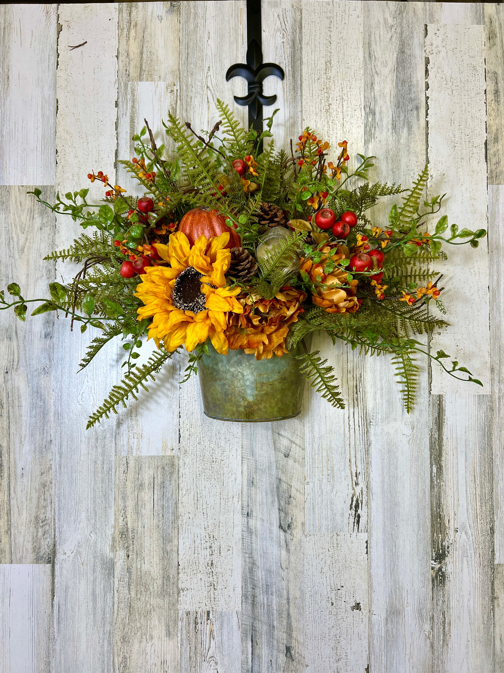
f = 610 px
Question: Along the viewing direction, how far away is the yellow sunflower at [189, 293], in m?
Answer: 0.816 m

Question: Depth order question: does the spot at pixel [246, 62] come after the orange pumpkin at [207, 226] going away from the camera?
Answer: yes

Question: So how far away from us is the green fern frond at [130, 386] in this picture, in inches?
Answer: 37.1 in

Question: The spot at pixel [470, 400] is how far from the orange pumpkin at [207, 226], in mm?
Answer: 564 mm

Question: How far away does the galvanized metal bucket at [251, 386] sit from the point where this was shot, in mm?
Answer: 915 mm

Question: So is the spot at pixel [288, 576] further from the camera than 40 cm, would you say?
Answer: yes

